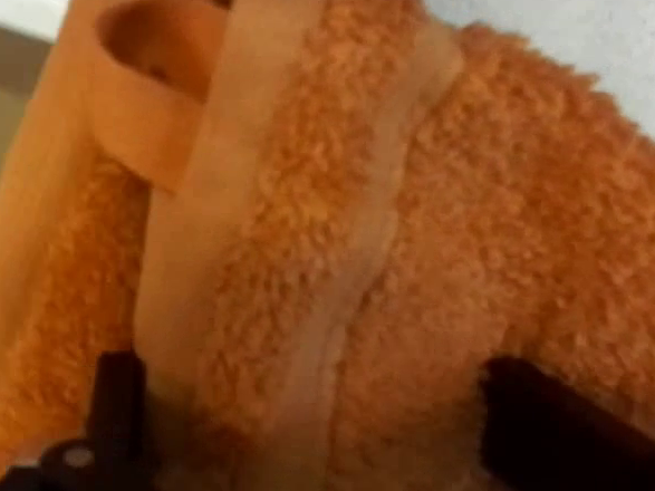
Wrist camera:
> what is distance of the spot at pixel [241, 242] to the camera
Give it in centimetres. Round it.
13 cm
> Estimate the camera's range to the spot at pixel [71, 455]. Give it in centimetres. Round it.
11 cm
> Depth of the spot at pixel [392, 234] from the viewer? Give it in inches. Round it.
6 in
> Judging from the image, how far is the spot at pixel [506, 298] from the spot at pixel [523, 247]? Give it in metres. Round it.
0.01 m
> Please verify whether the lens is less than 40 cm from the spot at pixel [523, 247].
yep
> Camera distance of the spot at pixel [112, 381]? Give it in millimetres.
130 mm
